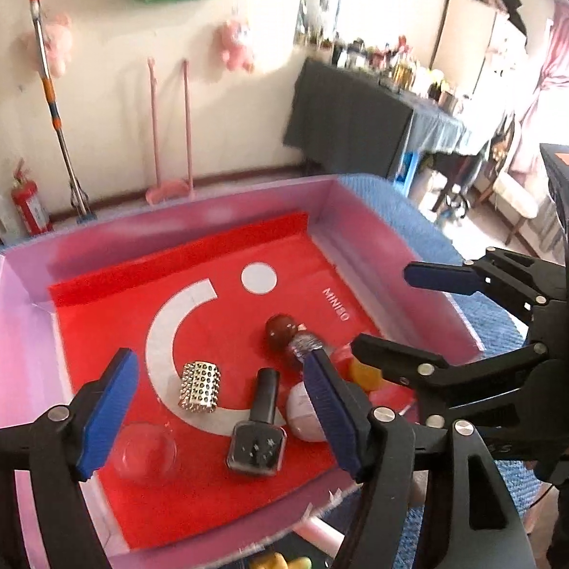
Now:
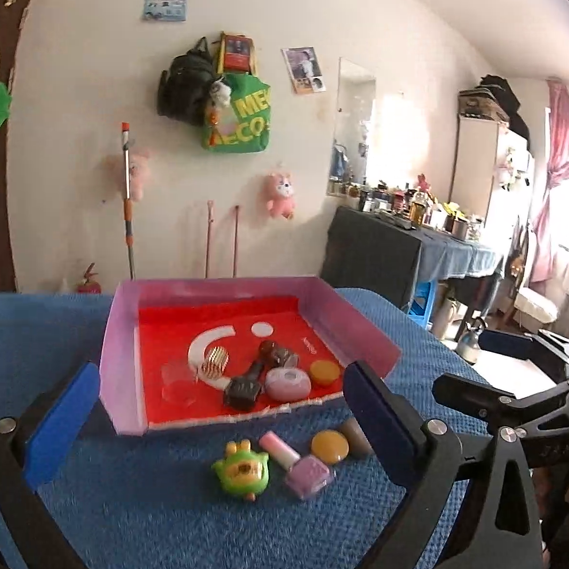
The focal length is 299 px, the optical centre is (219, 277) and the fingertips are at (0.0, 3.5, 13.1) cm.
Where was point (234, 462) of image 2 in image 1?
out of view
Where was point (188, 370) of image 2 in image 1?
[154, 395]
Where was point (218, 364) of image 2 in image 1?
[204, 398]
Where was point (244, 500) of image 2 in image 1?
out of view
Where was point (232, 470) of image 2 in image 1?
out of view
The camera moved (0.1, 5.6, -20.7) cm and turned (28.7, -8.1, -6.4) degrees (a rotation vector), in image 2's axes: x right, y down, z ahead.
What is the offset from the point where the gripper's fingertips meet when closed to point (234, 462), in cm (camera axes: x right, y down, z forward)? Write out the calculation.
Same point in image 1: out of view, so can't triangulate
Depth by eye ≈ 19.9 cm
Right of the camera ≈ 1.2 cm
Down from the camera ≈ 14.3 cm
From the fingertips = (right, down, depth) - fingertips = (1.2, 14.3, 19.9) - (0.0, 3.5, 13.1) = (1.2, 10.8, 6.8) cm
If I closed now, would that point be between the fingertips? no
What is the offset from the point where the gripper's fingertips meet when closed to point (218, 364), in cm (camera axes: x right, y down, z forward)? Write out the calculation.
Same point in image 1: (204, 398)
Lens distortion: small
Corrected for the turn = (204, 398) rotated by (-28.7, 8.1, 6.4) degrees = (219, 641)
Shift in y = 641 - 364 = 277 px
Pixels from centre = 641 - 277 = 364 px
Depth = (focal length * move down - pixels from centre * move ahead) / shift = (299 * 5.6 - 364 * (-20.7)) / 277 = (1674.4 - (-7534.8)) / 277 = 9209.2 / 277 = 33.2 cm
Right of the camera ≈ -0.1 cm
Down from the camera ≈ 9.9 cm
From the fingertips = (right, down, depth) - fingertips = (-0.1, 9.9, 33.2) - (0.0, 3.5, 13.1) = (-0.1, 6.4, 20.1) cm
If I closed now, would that point be between the fingertips? no
